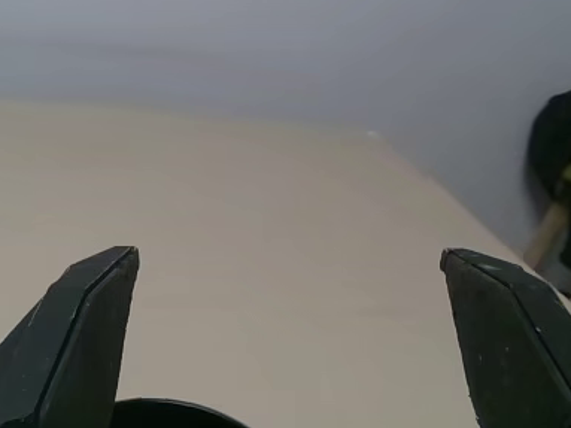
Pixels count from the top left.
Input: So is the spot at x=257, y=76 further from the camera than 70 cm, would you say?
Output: Yes
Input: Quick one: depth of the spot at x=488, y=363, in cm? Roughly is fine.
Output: The range from the camera to the spot at x=488, y=363 is 11 cm.
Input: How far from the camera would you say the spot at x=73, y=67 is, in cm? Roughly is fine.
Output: The distance from the camera to the spot at x=73, y=67 is 132 cm.
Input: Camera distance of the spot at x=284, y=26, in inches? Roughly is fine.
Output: The spot at x=284, y=26 sits 53 in from the camera.
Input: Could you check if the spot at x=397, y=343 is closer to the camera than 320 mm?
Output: No
